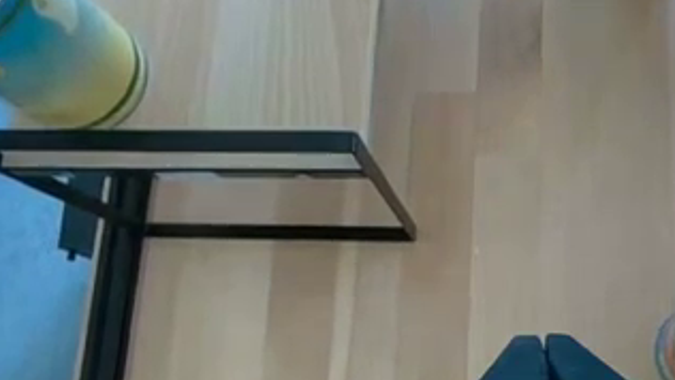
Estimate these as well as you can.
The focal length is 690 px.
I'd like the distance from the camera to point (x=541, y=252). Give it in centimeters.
approximately 46.1 centimeters
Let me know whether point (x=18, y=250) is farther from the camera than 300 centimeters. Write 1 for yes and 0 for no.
0
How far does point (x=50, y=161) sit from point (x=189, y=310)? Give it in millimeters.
approximately 173 millimeters
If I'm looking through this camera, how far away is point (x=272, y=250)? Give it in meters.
approximately 0.513 meters
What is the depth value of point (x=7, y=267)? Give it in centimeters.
approximately 158.9 centimeters
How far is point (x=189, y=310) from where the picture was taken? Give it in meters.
approximately 0.516 meters
